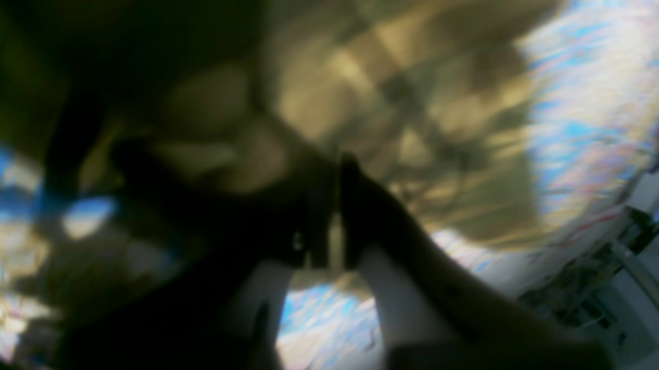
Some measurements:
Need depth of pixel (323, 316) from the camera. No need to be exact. 27 centimeters.
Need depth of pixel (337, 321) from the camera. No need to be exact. 29 centimeters.
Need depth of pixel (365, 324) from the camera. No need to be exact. 33 centimeters.
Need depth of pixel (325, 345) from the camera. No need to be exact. 33 centimeters.
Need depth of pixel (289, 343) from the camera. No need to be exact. 28 centimeters.
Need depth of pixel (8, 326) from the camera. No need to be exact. 12 centimeters.
